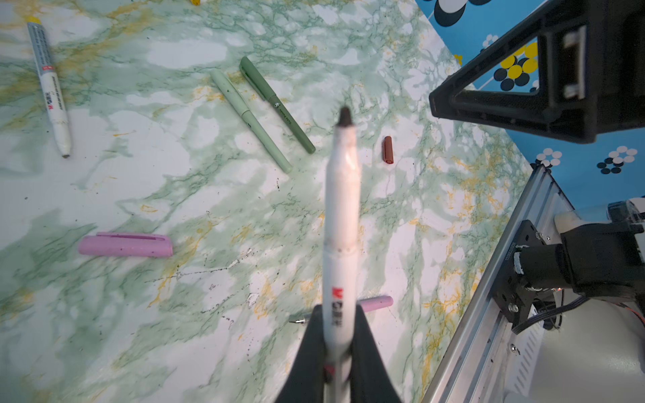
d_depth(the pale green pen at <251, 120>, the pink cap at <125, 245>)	81 mm
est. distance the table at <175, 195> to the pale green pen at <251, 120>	106 mm
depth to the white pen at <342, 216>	59 mm
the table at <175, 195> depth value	211 mm
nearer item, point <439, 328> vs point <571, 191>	point <439, 328>
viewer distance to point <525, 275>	369 mm
